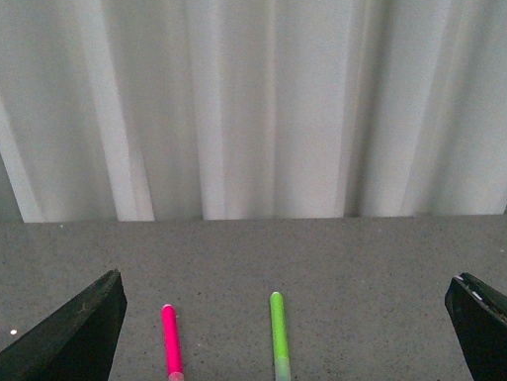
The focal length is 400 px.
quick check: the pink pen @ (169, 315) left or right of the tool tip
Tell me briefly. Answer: Left, that's it.
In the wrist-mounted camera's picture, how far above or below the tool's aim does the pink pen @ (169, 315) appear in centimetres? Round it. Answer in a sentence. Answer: It's 28 cm down.
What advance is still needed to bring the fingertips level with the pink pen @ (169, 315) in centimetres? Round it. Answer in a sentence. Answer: That'd be 25 cm.
